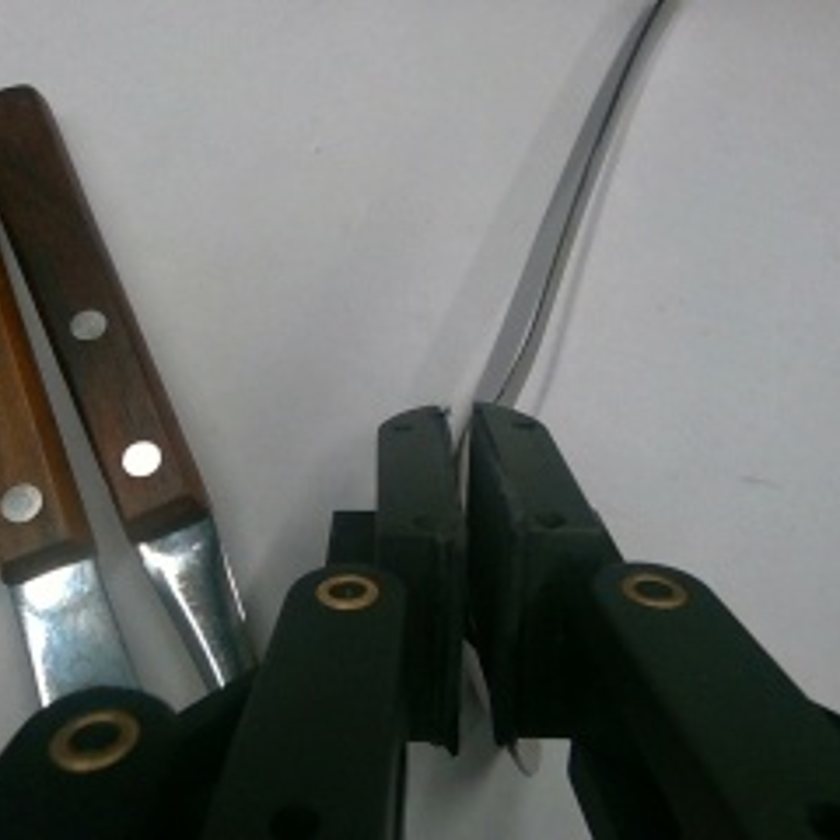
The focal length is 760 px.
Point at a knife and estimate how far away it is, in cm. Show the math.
Position in the image: (110, 369)
Edges: (76, 401), (154, 370)
Size in pixels = √((154 - 76)² + (401 - 370)²) = 84 px
True size ≈ 1.3 cm
Distance from the camera = focal length × true size / size in pixels = 760 × 1.3 / 84 = 11.8 cm
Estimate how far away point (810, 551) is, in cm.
12.6
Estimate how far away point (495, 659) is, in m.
0.08
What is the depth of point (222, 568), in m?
0.12
